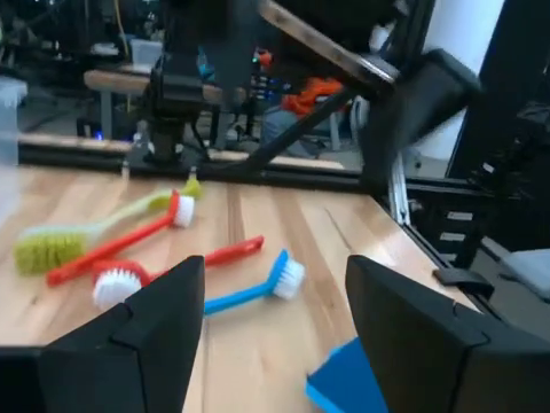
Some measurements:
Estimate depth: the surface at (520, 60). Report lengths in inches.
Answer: I'd estimate 89.2 in.
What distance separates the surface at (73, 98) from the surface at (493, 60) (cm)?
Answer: I'd say 369.7 cm.
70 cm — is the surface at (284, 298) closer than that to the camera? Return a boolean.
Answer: True
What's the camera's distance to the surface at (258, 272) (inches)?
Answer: Roughly 15.3 in.
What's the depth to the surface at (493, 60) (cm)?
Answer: Somewhere near 245.1 cm.
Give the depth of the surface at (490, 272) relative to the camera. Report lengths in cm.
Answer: It's about 217.1 cm away.
